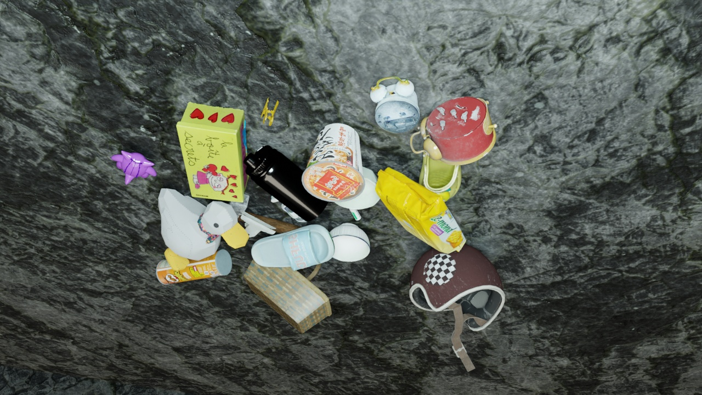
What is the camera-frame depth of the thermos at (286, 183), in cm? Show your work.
Edge pixels: (249, 153), (322, 212)
Real span across the view ~ 20.5 cm
Span in the image = sqrt((322 - 249)**2 + (212 - 153)**2) = 94 px
Focal length ~ 500 px
Distance from the camera = focal length * real span / span in the image = 500 * 20.5 / 94 = 109.0 cm
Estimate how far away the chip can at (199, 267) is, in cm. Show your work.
Edge pixels: (156, 273), (231, 261)
Real span across the view ~ 22.4 cm
Span in the image = sqrt((231 - 156)**2 + (273 - 261)**2) = 76 px
Distance from the camera = focal length * real span / span in the image = 500 * 22.4 / 76 = 147.4 cm
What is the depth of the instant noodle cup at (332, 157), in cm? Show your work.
Edge pixels: (332, 123), (332, 201)
Real span across the view ~ 15.8 cm
Span in the image = 201 - 123 = 78 px
Distance from the camera = focal length * real span / span in the image = 500 * 15.8 / 78 = 101.3 cm
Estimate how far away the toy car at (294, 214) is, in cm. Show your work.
Edge pixels: (280, 203), (305, 222)
Real span across the view ~ 7.8 cm
Span in the image = sqrt((305 - 280)**2 + (222 - 203)**2) = 31 px
Distance from the camera = focal length * real span / span in the image = 500 * 7.8 / 31 = 125.8 cm
